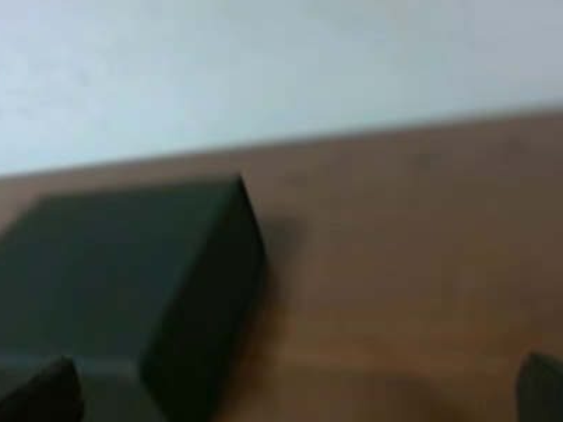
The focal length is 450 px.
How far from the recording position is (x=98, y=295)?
0.894ft

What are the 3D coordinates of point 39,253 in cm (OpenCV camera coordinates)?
(-17.5, 3.1, 33.1)

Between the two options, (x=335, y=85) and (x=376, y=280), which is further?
(x=335, y=85)

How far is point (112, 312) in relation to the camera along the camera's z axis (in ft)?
0.843

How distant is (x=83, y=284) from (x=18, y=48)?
20.32 inches

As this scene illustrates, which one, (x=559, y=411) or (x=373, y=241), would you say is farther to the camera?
(x=373, y=241)

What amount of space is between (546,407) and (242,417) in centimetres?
22.0

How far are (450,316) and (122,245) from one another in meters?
0.225

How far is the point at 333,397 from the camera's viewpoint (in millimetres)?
265

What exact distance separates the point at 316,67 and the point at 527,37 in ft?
0.770

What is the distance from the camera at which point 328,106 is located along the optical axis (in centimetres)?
58.3

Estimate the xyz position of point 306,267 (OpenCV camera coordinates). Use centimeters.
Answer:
(2.0, 4.6, 36.7)

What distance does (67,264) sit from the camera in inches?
12.16

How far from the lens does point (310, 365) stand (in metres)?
0.288

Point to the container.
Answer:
[88, 289]

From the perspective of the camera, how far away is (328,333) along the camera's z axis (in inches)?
12.03

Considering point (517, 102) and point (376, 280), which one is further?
point (517, 102)

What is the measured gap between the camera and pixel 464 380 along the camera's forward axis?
0.827 feet
